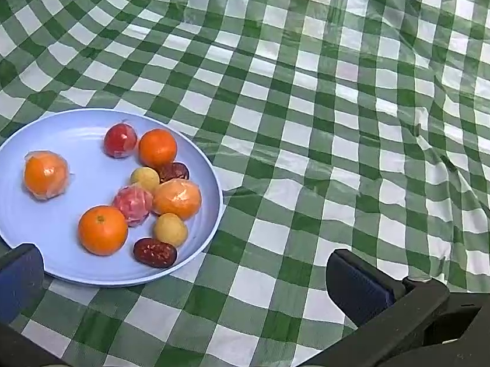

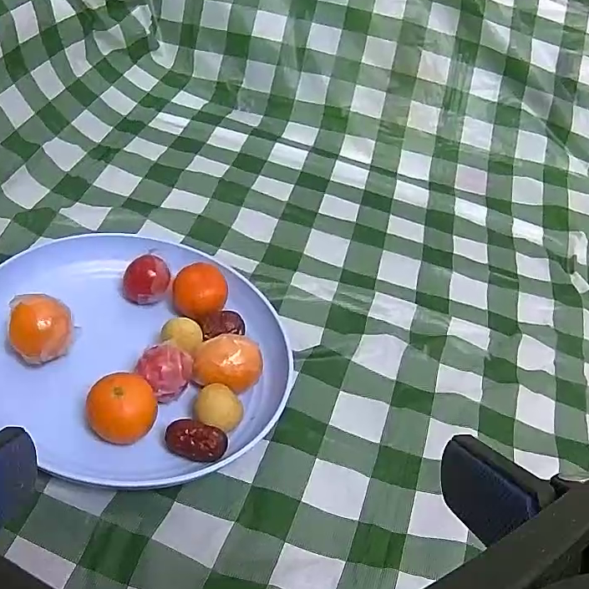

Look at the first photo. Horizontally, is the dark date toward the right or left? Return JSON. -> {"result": "left"}
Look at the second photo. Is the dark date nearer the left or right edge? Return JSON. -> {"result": "left"}
